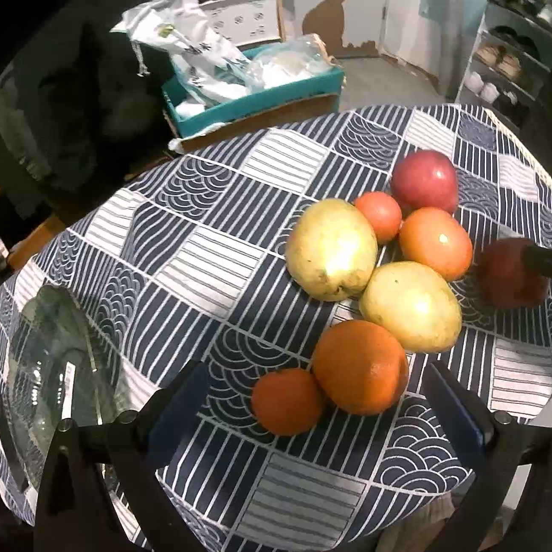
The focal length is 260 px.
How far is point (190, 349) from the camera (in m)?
0.175
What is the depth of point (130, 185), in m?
0.229
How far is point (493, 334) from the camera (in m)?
0.191
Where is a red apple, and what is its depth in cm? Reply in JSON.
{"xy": [423, 181], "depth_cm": 19.7}
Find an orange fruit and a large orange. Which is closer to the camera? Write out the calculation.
Orange fruit: at (359, 364), depth ~ 13.7 cm
Large orange: at (433, 238), depth ~ 17.7 cm
Depths: 13.7 < 17.7
Answer: orange fruit
